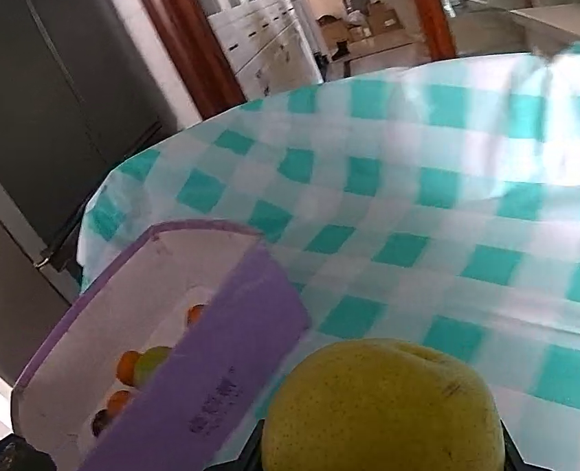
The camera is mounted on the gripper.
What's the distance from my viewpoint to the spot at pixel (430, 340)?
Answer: From the viewpoint of this photo, the spot at pixel (430, 340) is 362 mm away.
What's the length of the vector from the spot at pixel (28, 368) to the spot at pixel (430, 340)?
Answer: Measured point to point, the spot at pixel (28, 368) and the spot at pixel (430, 340) are 477 mm apart.
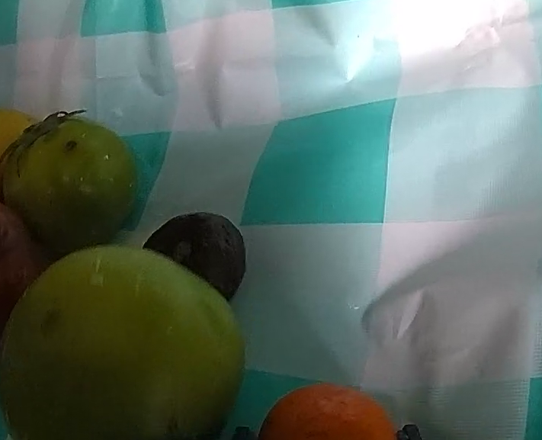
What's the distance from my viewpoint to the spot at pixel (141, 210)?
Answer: From the viewpoint of this photo, the spot at pixel (141, 210) is 212 mm away.
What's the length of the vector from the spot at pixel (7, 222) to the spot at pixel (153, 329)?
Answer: Measured point to point, the spot at pixel (7, 222) and the spot at pixel (153, 329) are 86 mm apart.
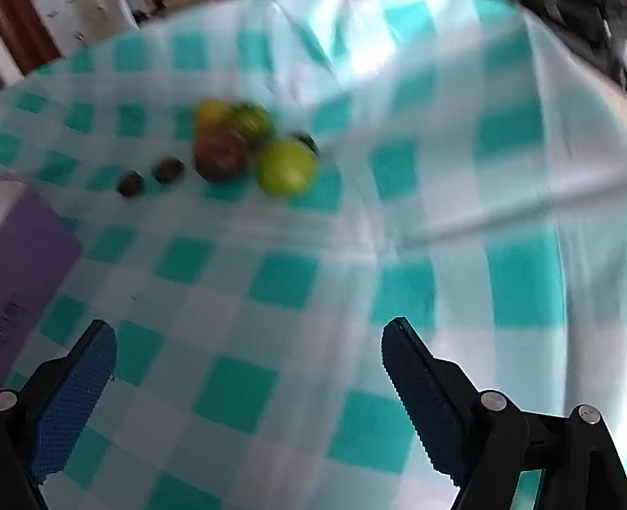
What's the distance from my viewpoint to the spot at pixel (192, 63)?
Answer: From the viewpoint of this photo, the spot at pixel (192, 63) is 458 mm away.
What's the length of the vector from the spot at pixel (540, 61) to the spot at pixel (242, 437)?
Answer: Measured point to point, the spot at pixel (540, 61) and the spot at pixel (242, 437) are 378 mm apart.
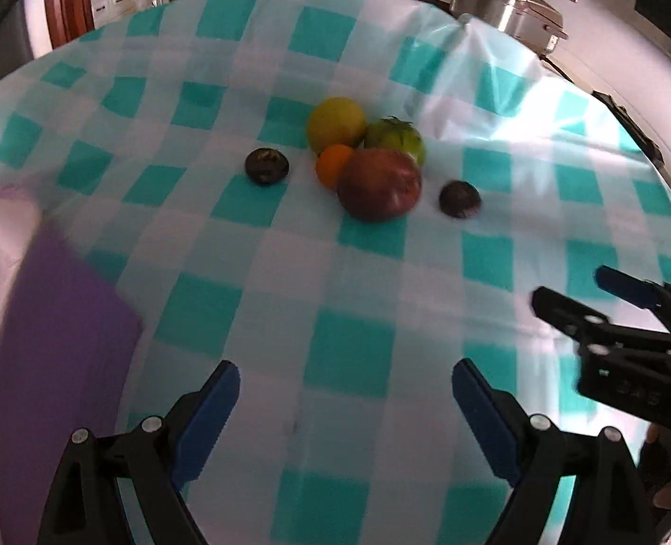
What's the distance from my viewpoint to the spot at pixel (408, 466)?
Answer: From the viewpoint of this photo, the spot at pixel (408, 466) is 155 mm away.
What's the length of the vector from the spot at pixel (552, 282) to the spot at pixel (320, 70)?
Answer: Measured point to point, the spot at pixel (552, 282) and the spot at pixel (320, 70) are 310 mm apart.
